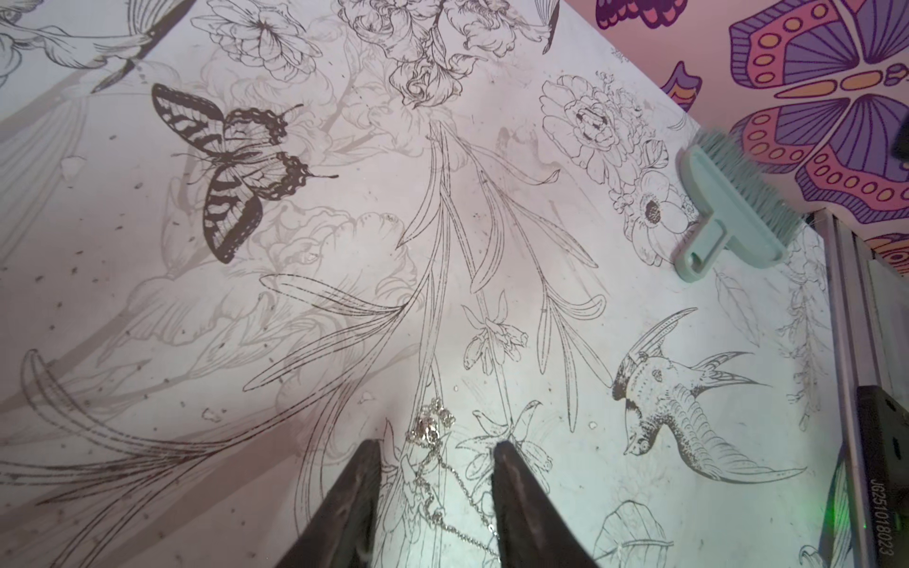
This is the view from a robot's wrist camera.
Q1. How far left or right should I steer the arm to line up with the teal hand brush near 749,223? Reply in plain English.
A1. The horizontal offset in the image from the tool tip to the teal hand brush near 749,223 is 11.0in right.

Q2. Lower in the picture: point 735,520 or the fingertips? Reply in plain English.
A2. Point 735,520 is lower in the picture.

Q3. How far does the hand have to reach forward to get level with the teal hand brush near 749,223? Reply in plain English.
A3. Depth-wise, along the approach, the teal hand brush near 749,223 lies in front of the fingers by 8.3in.

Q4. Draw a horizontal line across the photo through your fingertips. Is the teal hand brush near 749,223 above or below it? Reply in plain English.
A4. In the photo, the teal hand brush near 749,223 is above the fingertips.

